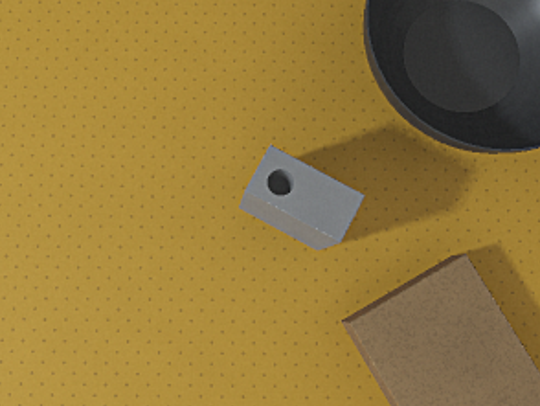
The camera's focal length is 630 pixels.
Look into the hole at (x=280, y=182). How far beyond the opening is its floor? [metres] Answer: 0.018
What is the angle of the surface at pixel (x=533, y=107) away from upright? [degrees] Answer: 49
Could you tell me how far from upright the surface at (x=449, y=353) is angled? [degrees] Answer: 90
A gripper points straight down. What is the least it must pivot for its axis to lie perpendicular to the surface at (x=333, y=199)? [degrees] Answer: 0
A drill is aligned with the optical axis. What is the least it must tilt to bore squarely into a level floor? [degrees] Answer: 10
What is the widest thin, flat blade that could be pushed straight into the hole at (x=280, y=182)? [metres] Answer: 0.015
